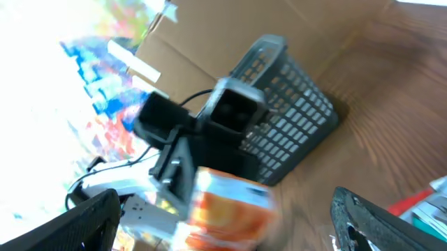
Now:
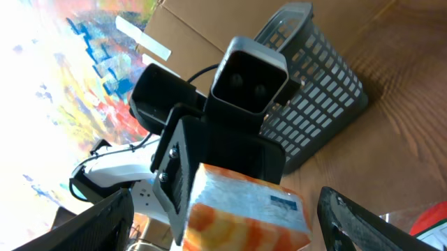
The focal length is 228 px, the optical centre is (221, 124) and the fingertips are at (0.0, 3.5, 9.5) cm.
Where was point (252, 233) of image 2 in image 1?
[238, 210]
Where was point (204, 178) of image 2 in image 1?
[208, 175]
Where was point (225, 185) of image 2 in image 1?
[220, 181]
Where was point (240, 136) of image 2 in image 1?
[225, 150]
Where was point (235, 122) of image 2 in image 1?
[222, 139]
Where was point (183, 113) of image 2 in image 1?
[182, 132]
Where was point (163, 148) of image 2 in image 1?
[166, 160]
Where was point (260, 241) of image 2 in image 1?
[243, 215]
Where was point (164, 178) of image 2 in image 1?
[169, 182]
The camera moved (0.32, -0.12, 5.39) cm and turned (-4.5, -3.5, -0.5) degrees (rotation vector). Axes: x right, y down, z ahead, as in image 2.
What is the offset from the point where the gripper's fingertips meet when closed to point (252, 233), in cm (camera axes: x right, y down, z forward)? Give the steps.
In image 1: (238, 210)
Lens distortion: small
Without the rotation = (238, 210) rotated by (4.5, 3.5, 0.5) degrees = (251, 191)
Parallax in y = 191 − 233 = -42 px
Pixels from centre = 191 − 124 = 67 px
Depth = (focal length × move down − pixels from centre × move ahead) ÷ parallax = (228 × (-0.12) − 67 × 5.39) ÷ (-42) = (-27.36 − 361.13) ÷ (-42) = -388.49 ÷ (-42) = 9.2 cm
Right of the camera = (x − centre x) × depth ÷ focal length = (252 − 221) × 9.2 ÷ 228 = 1.3 cm
Down from the camera = (y − centre y) × depth ÷ focal length = (233 − 124) × 9.2 ÷ 228 = 4.4 cm
Offset = (right, down, depth) − fingertips = (1.3, 4.4, 9.2) − (0.0, 3.5, 9.5) = (1.3, 0.9, -0.3) cm
Between the fingers? yes
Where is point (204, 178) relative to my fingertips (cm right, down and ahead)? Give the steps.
In image 1: (208, 175)
Lens distortion: small
Without the rotation = (208, 175) rotated by (4.5, 3.5, 0.5) degrees = (222, 156)
Parallax in y = 156 − 178 = -22 px
Pixels from centre = 156 − 124 = 32 px
Depth = (focal length × move down − pixels from centre × move ahead) ÷ parallax = (228 × (-0.12) − 32 × 5.39) ÷ (-22) = (-27.36 − 172.48) ÷ (-22) = -199.84 ÷ (-22) = 9.1 cm
Right of the camera = (x − centre x) × depth ÷ focal length = (204 − 221) × 9.1 ÷ 228 = -0.7 cm
Down from the camera = (y − centre y) × depth ÷ focal length = (178 − 124) × 9.1 ÷ 228 = 2.2 cm
Offset = (right, down, depth) − fingertips = (-0.7, 2.2, 9.1) − (0.0, 3.5, 9.5) = (-0.7, -1.3, -0.4) cm
Between the fingers? maybe
